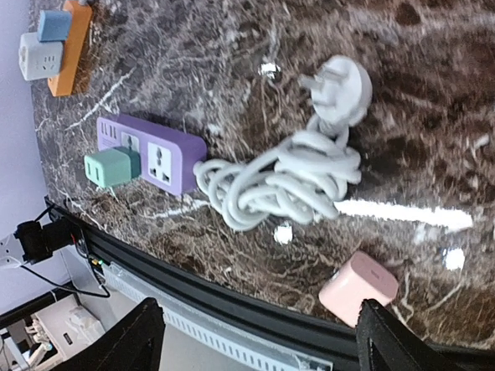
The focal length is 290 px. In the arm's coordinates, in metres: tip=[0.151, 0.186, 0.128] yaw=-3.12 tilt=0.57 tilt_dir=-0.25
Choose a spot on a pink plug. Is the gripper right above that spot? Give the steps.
Pink plug: pixel (362, 279)
Where the gripper would land: (353, 200)
Gap right in the picture ≈ 0.019 m
Gap up in the picture ≈ -0.042 m
Picture right, in the arm's axes = (cos(yaw), sin(yaw)) = (cos(-3.12), sin(-3.12)) = (-1.000, -0.022)
Picture up, in the arm's axes = (-sin(yaw), cos(yaw)) = (0.022, -1.000)
Move = gap right × picture right + gap up × picture up = 0.019 × (-1.000, -0.022) + (-0.042) × (0.022, -1.000) = (-0.020, 0.042) m
New position = tip + move = (0.151, 0.186) + (-0.020, 0.042) = (0.131, 0.228) m
Length of the move = √((-0.020)² + 0.042²) = 0.047 m
Lined up (within 0.02 m)? 0.047 ≥ 0.02, so no
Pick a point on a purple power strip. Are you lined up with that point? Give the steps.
Purple power strip: pixel (170, 152)
Where the gripper would land: (353, 200)
Gap right in the picture ≈ -0.150 m
Gap up in the picture ≈ 0.023 m
Picture right, in the arm's axes = (cos(yaw), sin(yaw)) = (cos(-3.12), sin(-3.12)) = (-1.000, -0.022)
Picture up, in the arm's axes = (-sin(yaw), cos(yaw)) = (0.022, -1.000)
Move = gap right × picture right + gap up × picture up = -0.150 × (-1.000, -0.022) + 0.023 × (0.022, -1.000) = (0.151, -0.020) m
New position = tip + move = (0.151, 0.186) + (0.151, -0.020) = (0.302, 0.166) m
Length of the move = √(0.151² + (-0.020)²) = 0.152 m
Lined up (within 0.02 m)? 0.152 ≥ 0.02, so no
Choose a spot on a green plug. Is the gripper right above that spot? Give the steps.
Green plug: pixel (114, 166)
Where the gripper would land: (353, 200)
Gap right in the picture ≈ -0.197 m
Gap up in the picture ≈ 0.012 m
Picture right, in the arm's axes = (cos(yaw), sin(yaw)) = (cos(-3.12), sin(-3.12)) = (-1.000, -0.022)
Picture up, in the arm's axes = (-sin(yaw), cos(yaw)) = (0.022, -1.000)
Move = gap right × picture right + gap up × picture up = -0.197 × (-1.000, -0.022) + 0.012 × (0.022, -1.000) = (0.197, -0.008) m
New position = tip + move = (0.151, 0.186) + (0.197, -0.008) = (0.348, 0.178) m
Length of the move = √(0.197² + (-0.008)²) = 0.197 m
Lined up (within 0.02 m)? 0.197 ≥ 0.02, so no
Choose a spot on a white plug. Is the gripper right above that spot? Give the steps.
White plug: pixel (39, 59)
Where the gripper would land: (353, 200)
Gap right in the picture ≈ -0.395 m
Gap up in the picture ≈ 0.143 m
Picture right, in the arm's axes = (cos(yaw), sin(yaw)) = (cos(-3.12), sin(-3.12)) = (-1.000, -0.022)
Picture up, in the arm's axes = (-sin(yaw), cos(yaw)) = (0.022, -1.000)
Move = gap right × picture right + gap up × picture up = -0.395 × (-1.000, -0.022) + 0.143 × (0.022, -1.000) = (0.398, -0.134) m
New position = tip + move = (0.151, 0.186) + (0.398, -0.134) = (0.549, 0.052) m
Length of the move = √(0.398² + (-0.134)²) = 0.420 m
Lined up (within 0.02 m)? 0.420 ≥ 0.02, so no
